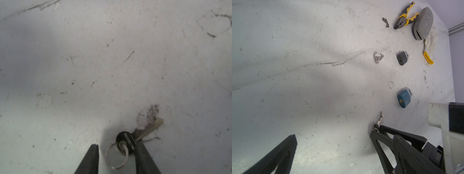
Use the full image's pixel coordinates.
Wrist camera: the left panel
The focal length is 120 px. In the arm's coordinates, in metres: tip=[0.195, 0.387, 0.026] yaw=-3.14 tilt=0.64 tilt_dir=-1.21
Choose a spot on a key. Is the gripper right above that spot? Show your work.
Key: pixel (125, 141)
Going straight down, the gripper lands at: (116, 146)
Offset right in the picture ≈ 0.008 m
Offset up in the picture ≈ 0.004 m
Picture right, in the arm's axes = (cos(yaw), sin(yaw)) = (cos(-3.14), sin(-3.14)) = (-1.000, -0.002)
Picture up, in the arm's axes = (-sin(yaw), cos(yaw)) = (0.002, -1.000)
Move = offset right × picture right + offset up × picture up = 0.008 × (-1.000, -0.002) + 0.004 × (0.002, -1.000) = (-0.008, -0.004) m
Target = tip + move = (0.195, 0.387) + (-0.008, -0.004) = (0.187, 0.383) m
Distance to move = √((-0.008)² + (-0.004)²) = 0.009 m
Lined up (within 0.02 m)? 0.009 < 0.02, so yes
